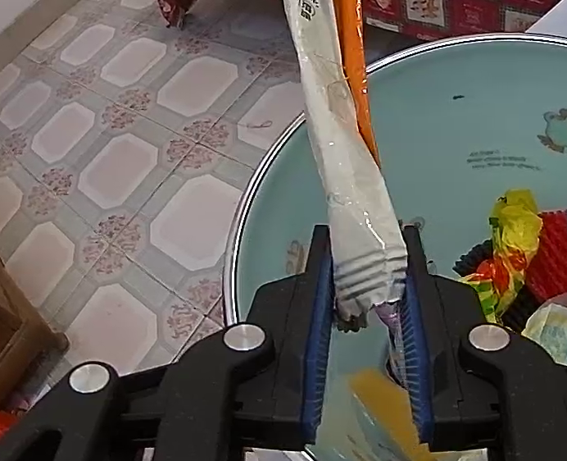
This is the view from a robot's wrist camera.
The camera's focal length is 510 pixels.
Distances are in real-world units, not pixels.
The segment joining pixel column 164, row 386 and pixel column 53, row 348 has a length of 975 millimetres.
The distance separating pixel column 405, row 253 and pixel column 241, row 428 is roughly 52 millimetres.
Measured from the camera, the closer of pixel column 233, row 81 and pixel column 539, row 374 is pixel column 539, row 374.
